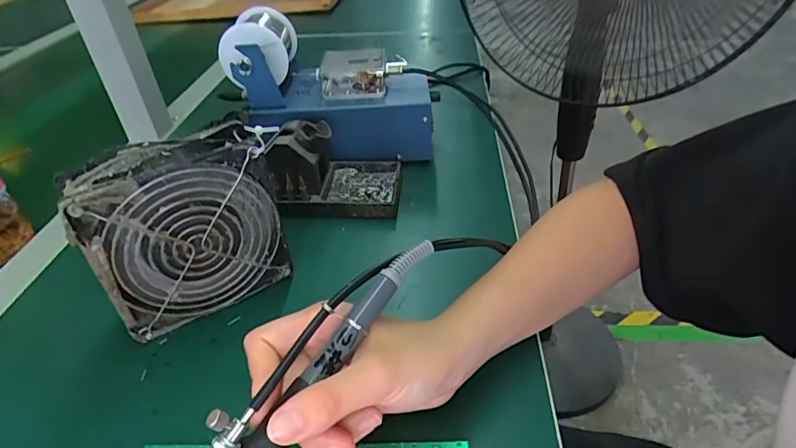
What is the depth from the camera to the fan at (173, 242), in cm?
33.7
